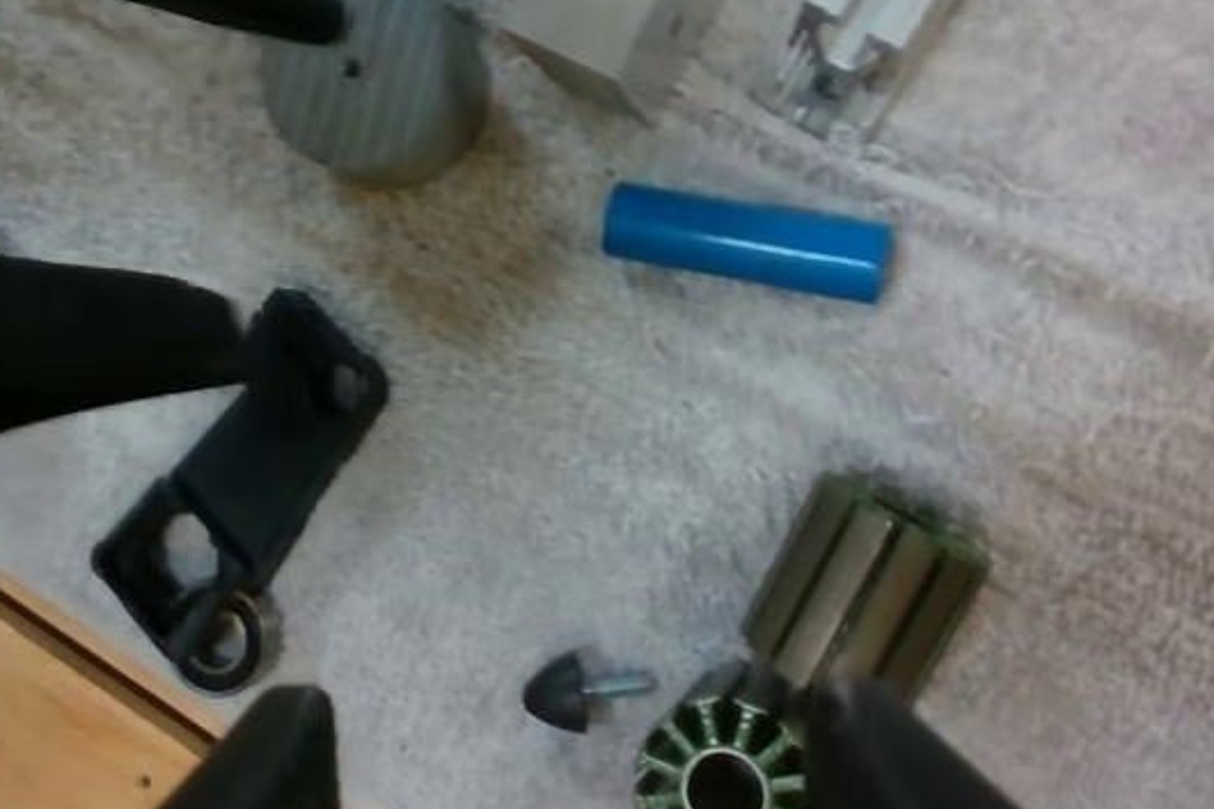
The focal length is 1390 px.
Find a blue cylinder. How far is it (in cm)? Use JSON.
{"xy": [779, 246], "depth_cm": 31.4}
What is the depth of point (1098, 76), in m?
0.304
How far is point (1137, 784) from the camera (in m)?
0.303
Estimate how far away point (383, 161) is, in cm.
33.2
